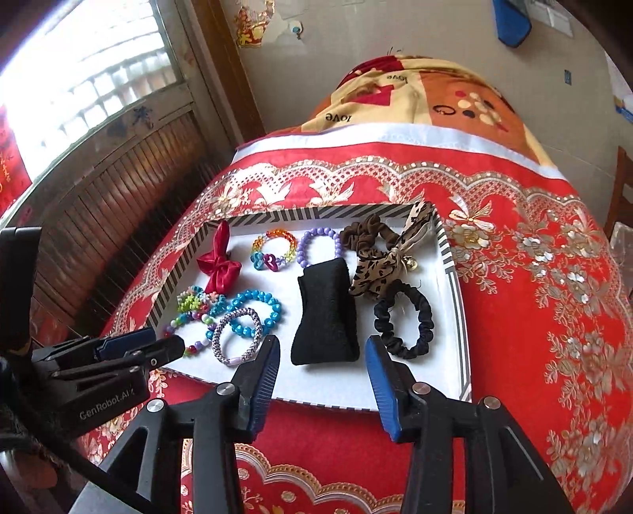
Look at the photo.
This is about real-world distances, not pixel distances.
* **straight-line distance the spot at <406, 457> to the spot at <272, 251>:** 11.0 inches
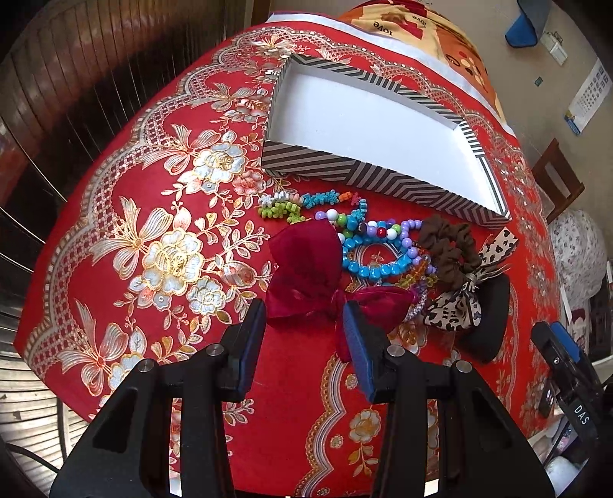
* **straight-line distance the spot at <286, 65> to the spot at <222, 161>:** 7.0 inches
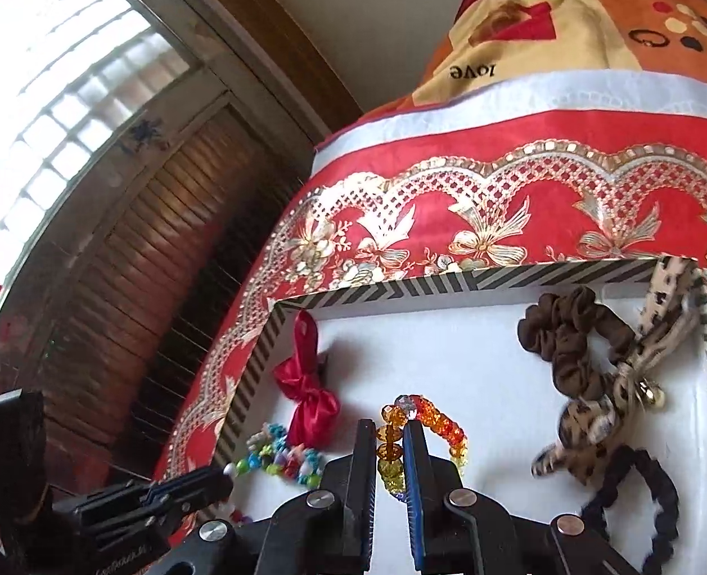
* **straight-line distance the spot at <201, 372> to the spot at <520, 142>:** 17.2 inches
